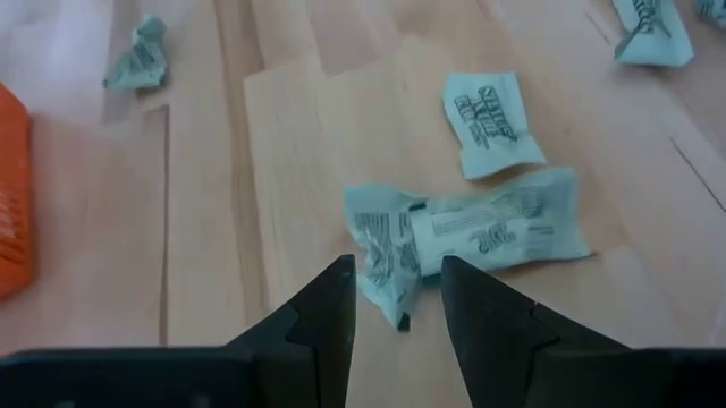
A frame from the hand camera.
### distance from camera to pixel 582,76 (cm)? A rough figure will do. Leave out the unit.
16

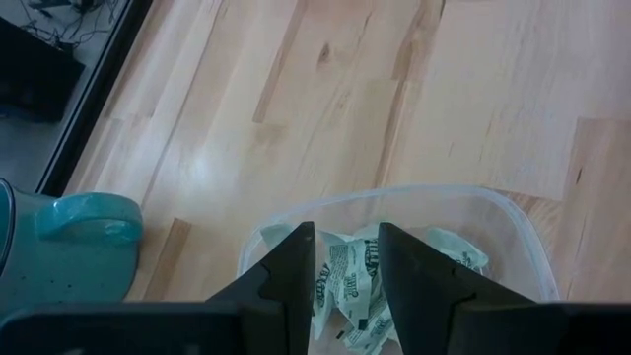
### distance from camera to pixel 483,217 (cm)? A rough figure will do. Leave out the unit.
18

